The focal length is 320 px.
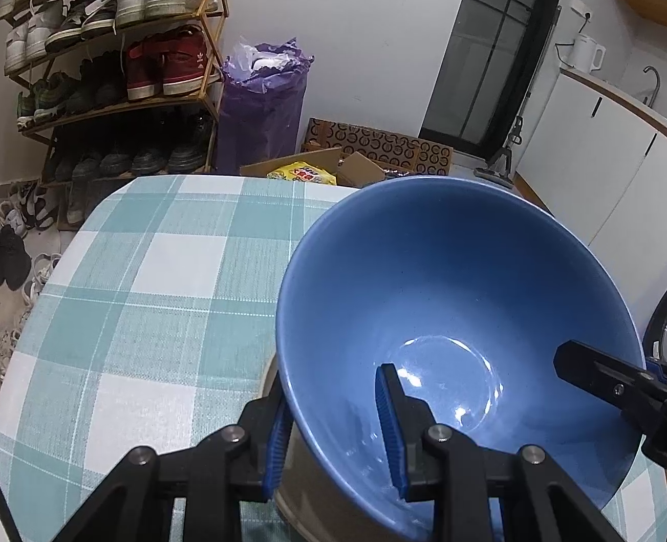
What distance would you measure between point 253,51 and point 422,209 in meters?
0.643

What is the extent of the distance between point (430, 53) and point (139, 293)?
980mm

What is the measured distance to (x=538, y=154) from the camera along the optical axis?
1.471 meters

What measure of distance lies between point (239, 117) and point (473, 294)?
627 mm

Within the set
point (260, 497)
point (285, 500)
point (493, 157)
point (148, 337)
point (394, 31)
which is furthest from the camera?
point (493, 157)

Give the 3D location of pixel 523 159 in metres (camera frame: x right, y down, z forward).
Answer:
(1.175, -0.717, 1.616)

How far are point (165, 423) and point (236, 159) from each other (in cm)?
64.6

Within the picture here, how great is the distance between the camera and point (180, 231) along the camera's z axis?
0.934ft

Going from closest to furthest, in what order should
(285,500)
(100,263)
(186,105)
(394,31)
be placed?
1. (285,500)
2. (100,263)
3. (394,31)
4. (186,105)

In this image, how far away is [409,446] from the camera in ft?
0.234

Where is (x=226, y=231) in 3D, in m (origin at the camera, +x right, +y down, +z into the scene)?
(-0.105, -0.040, 0.295)

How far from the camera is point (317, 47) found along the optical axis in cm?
74.6

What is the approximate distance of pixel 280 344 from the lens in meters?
0.091

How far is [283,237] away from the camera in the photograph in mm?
302

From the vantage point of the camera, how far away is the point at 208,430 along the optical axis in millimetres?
167

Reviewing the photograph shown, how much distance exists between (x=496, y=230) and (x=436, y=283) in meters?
0.048

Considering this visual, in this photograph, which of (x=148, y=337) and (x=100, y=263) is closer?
(x=148, y=337)

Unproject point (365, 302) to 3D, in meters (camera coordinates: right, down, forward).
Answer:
(0.016, 0.016, 0.160)

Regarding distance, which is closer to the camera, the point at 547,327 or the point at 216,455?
the point at 216,455

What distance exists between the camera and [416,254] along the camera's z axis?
0.565 ft

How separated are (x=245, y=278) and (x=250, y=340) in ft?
0.199

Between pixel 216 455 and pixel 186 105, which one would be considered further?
pixel 186 105

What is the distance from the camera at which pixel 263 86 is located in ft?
1.698
